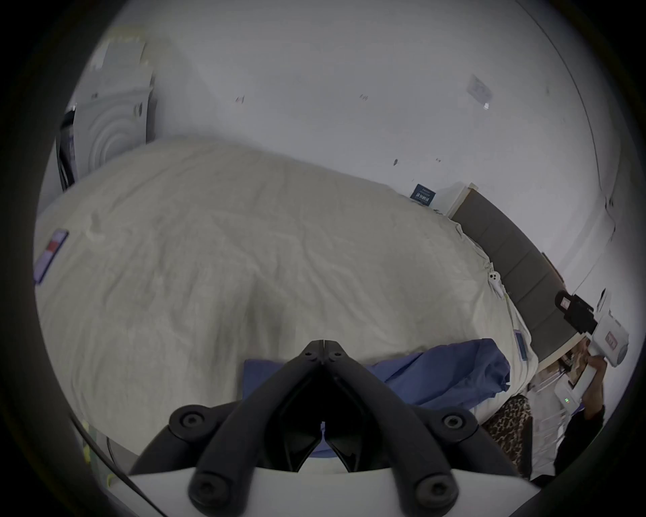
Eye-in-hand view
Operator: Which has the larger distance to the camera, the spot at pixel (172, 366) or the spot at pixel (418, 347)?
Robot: The spot at pixel (418, 347)
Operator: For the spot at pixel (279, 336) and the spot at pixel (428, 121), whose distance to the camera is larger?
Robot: The spot at pixel (428, 121)
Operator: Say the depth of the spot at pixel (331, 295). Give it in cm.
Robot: 35.0 cm
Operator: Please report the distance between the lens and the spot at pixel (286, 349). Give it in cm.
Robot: 25.1 cm
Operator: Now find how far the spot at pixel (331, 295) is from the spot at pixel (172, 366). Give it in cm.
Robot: 28.6 cm
